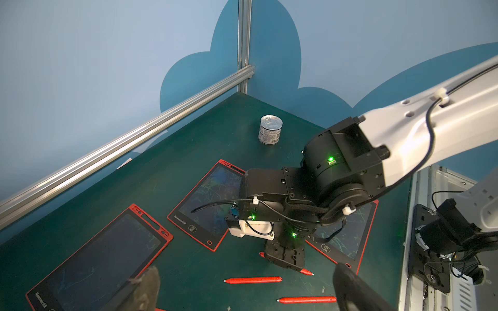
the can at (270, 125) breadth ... 6.8cm
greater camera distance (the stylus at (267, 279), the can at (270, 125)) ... the can
